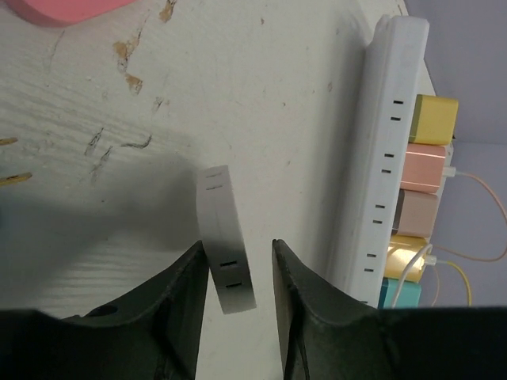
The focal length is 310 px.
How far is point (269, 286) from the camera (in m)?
0.258
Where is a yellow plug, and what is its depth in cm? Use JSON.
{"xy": [436, 112], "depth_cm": 25.5}
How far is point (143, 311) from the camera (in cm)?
7.0
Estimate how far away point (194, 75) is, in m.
0.166
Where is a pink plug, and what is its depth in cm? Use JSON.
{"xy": [50, 13], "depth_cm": 10.2}
